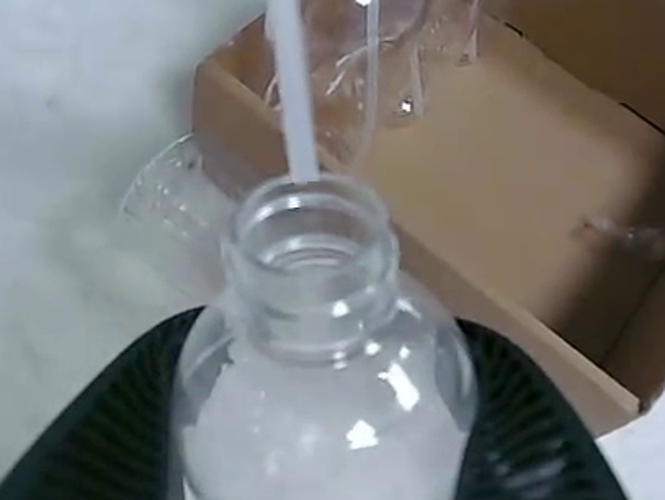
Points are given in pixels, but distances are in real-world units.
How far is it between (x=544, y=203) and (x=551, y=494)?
0.658ft

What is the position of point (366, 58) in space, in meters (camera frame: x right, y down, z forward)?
(0.009, -0.052, 0.200)

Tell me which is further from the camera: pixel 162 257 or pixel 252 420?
pixel 162 257

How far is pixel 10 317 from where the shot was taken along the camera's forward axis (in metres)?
0.22

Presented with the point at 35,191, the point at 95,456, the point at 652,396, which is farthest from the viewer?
the point at 35,191

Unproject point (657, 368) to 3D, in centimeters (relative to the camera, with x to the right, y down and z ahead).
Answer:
(8.8, 3.2, 20.0)

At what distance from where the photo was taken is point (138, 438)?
9.8 cm

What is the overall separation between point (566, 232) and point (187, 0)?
0.17 meters

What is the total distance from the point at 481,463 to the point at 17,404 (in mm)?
161

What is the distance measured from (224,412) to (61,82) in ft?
0.64

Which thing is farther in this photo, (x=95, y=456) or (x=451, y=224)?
(x=451, y=224)

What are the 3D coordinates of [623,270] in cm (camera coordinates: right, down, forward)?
(10.6, 0.7, 26.8)

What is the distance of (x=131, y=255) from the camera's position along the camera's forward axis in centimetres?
23.9

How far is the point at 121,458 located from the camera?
0.308 ft

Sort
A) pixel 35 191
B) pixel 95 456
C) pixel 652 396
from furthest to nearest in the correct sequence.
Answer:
pixel 35 191 > pixel 652 396 > pixel 95 456

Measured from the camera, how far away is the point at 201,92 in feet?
0.74

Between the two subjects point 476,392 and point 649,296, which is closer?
point 476,392

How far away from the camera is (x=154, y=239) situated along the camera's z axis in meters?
0.24

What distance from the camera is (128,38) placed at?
0.920 ft

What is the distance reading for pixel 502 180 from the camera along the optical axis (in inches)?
10.94

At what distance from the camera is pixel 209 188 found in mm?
255

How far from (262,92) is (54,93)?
0.08m

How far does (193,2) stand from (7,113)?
0.09m
